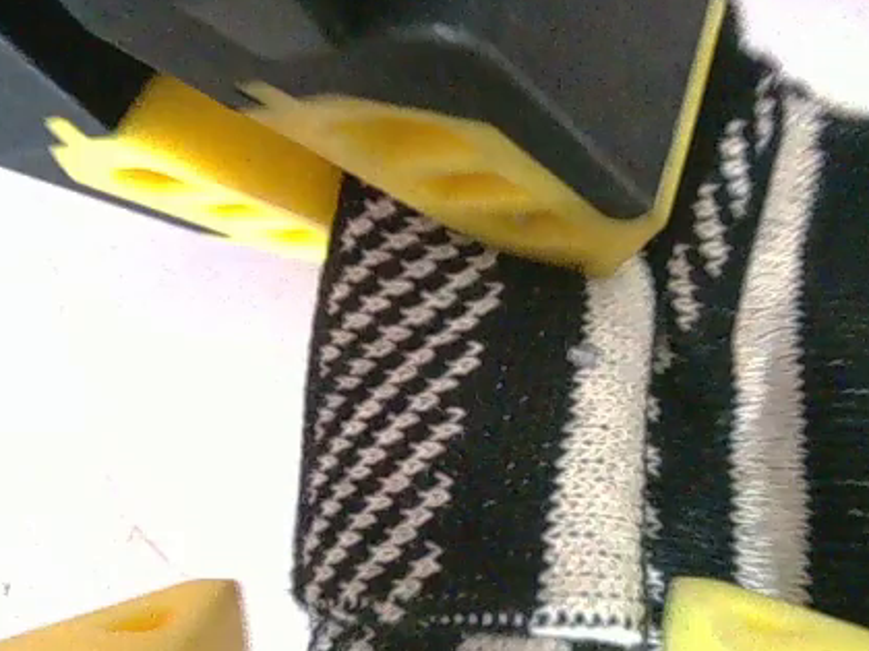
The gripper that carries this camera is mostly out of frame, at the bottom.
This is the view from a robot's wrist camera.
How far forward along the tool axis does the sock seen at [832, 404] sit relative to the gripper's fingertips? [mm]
23 mm or so.
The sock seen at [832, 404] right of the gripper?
Yes
